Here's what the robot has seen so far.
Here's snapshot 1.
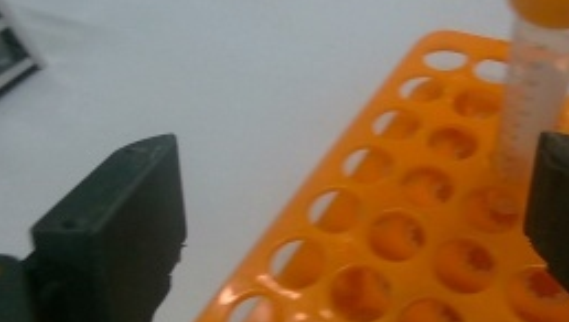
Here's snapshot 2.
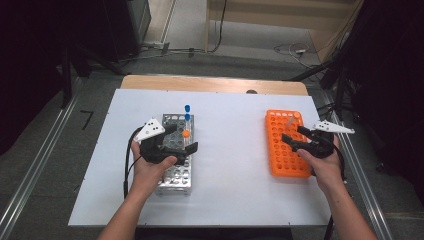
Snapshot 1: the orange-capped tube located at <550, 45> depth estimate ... 9.9cm
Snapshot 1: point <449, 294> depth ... 13.2cm
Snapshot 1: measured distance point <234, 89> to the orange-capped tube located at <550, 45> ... 21.3cm
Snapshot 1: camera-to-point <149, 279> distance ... 8.3cm
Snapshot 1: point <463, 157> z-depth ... 16.3cm
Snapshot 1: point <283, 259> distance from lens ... 15.5cm
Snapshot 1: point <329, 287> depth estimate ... 14.1cm
